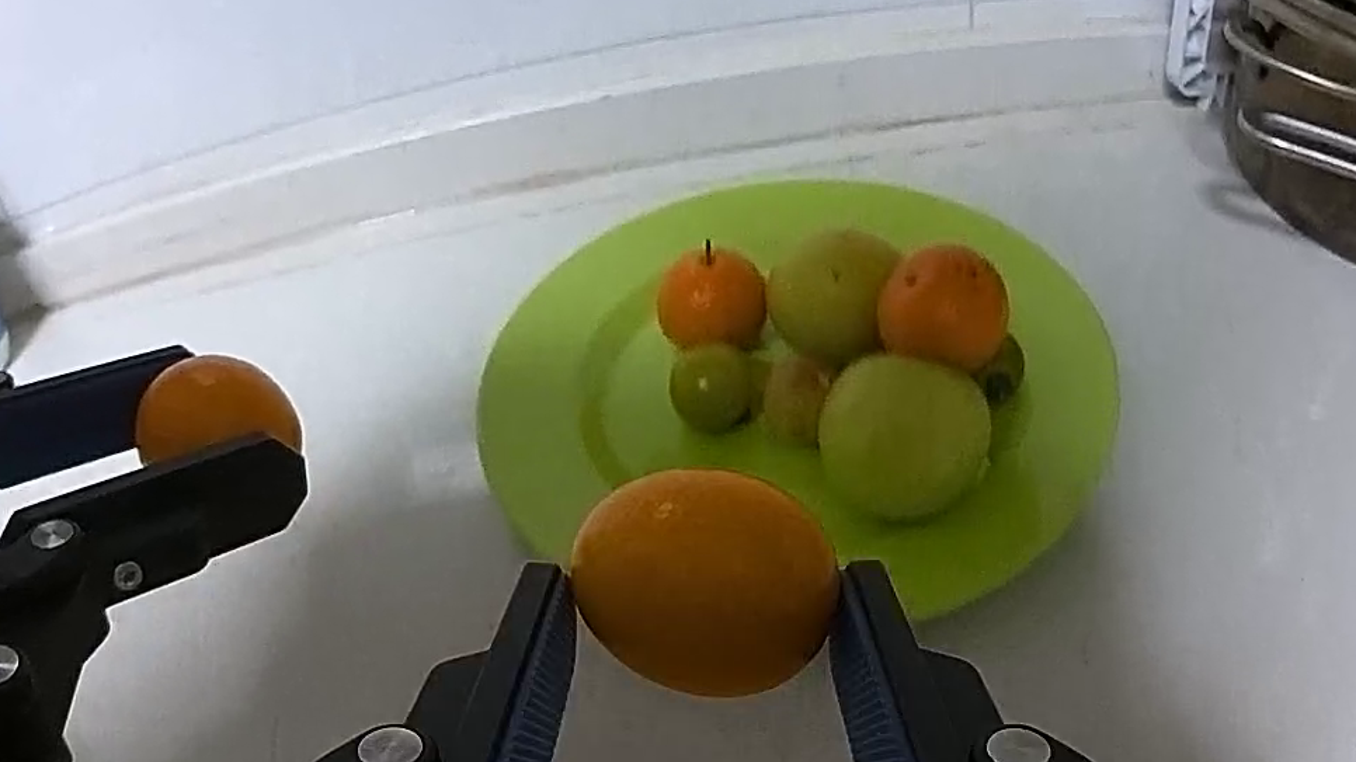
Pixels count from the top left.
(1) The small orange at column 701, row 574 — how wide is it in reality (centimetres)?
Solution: around 3.6 centimetres
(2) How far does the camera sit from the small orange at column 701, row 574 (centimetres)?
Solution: around 10.6 centimetres
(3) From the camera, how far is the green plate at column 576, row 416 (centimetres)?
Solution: around 29.7 centimetres
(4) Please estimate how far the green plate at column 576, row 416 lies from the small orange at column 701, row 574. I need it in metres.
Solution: around 0.196 metres
